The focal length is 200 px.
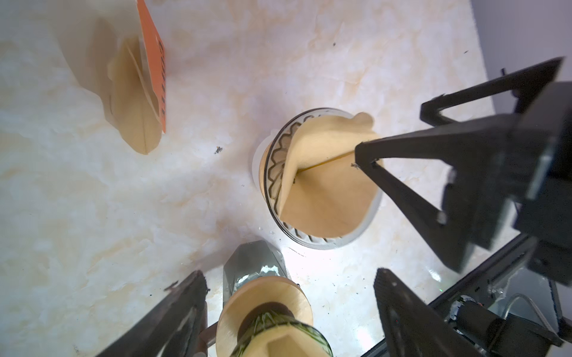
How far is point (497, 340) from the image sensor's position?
0.336 m

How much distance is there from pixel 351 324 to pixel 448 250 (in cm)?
34.3

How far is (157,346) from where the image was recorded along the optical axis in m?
0.063

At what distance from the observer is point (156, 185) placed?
0.877 ft

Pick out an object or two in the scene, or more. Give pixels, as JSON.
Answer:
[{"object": "coffee filter", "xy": [324, 197]}]

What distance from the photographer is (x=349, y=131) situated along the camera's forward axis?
0.167 m

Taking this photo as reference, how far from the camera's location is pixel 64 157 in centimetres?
24.0

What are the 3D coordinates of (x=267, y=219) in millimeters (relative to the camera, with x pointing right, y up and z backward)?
(-33, -71, -309)

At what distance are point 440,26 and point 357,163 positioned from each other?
442mm

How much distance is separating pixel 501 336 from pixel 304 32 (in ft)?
1.880

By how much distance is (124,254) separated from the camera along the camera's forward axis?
25.9cm

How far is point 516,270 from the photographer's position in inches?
18.35

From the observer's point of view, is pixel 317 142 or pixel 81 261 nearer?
pixel 317 142

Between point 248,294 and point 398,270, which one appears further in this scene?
point 398,270

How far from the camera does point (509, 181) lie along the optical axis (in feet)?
0.222

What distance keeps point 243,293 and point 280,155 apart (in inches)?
5.32

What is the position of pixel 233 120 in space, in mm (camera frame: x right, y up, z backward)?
(-82, 67, -292)

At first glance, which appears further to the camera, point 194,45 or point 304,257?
point 304,257
